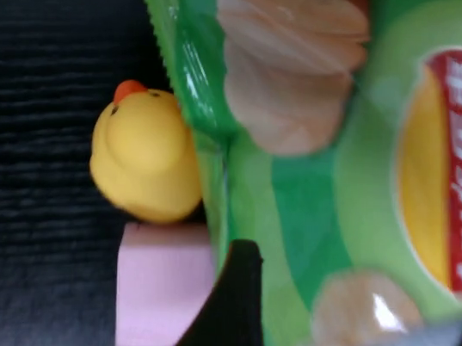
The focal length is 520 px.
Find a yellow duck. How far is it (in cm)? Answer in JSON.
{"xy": [145, 152], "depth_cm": 17.1}
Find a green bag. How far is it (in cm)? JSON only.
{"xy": [334, 152], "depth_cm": 14.9}
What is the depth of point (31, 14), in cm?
20.4
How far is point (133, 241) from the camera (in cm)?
17.9
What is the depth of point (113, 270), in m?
0.211
